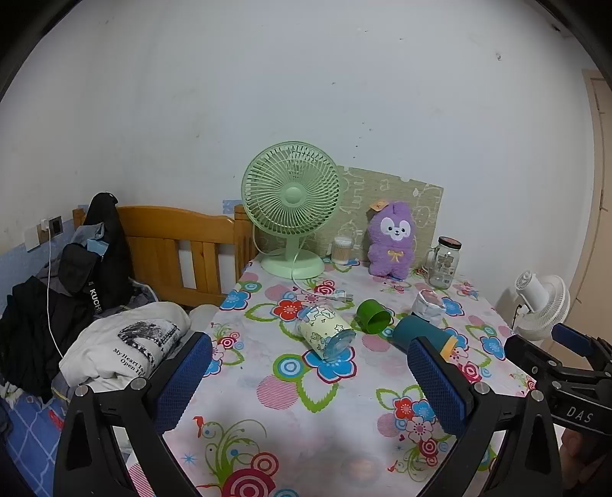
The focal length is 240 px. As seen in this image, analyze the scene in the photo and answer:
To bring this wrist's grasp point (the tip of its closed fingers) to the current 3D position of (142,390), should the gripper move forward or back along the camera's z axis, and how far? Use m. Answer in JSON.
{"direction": "back", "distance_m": 0.071}

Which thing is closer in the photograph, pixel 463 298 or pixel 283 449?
pixel 283 449

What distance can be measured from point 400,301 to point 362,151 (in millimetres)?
433

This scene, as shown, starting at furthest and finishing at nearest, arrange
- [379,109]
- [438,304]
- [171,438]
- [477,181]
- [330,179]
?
[477,181]
[379,109]
[330,179]
[438,304]
[171,438]

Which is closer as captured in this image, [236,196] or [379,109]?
[379,109]

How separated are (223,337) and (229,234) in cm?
40.6

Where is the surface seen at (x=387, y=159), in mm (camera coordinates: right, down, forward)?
(236, -318, 621)

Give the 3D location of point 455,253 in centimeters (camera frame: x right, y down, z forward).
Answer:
(41.7, -3.7, 57.2)

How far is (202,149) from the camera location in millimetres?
626

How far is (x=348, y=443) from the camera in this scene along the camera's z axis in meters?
0.22

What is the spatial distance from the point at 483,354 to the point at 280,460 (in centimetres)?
42.0

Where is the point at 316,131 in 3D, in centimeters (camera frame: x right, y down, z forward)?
(2.5, -39.2, 60.0)

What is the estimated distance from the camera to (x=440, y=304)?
0.40 meters

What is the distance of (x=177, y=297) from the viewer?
0.81 m

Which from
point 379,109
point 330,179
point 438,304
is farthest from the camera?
point 379,109

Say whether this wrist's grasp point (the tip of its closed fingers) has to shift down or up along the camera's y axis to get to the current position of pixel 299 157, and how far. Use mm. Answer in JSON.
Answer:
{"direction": "up", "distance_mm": 262}

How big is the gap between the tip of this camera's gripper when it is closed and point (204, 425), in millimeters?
218

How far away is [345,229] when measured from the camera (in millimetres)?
716

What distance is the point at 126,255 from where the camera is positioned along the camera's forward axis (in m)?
0.70

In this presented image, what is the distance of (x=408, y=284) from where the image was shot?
2.054 ft

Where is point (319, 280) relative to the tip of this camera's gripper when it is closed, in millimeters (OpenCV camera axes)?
(30, 1, 471)

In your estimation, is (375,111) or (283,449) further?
(375,111)

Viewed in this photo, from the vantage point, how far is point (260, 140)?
2.020ft

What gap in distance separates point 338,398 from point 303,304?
237mm

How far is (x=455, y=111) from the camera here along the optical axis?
52.4 centimetres

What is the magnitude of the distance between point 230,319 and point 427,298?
0.37 meters

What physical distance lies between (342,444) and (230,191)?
2.303ft
